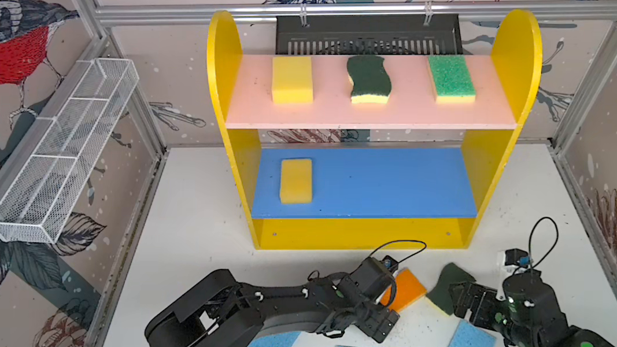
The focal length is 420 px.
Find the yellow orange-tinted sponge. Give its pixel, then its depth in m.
(295, 174), 0.946 m
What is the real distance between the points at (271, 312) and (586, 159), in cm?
100.6
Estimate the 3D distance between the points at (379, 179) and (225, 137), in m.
0.383
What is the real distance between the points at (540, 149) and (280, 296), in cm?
97.9
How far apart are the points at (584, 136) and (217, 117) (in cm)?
101.3
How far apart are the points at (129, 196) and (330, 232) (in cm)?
56.5
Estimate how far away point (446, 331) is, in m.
0.882
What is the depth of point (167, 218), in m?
1.076
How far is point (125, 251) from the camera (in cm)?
107.4
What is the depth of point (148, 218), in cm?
107.7
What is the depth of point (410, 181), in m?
0.958
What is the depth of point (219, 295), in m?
0.495
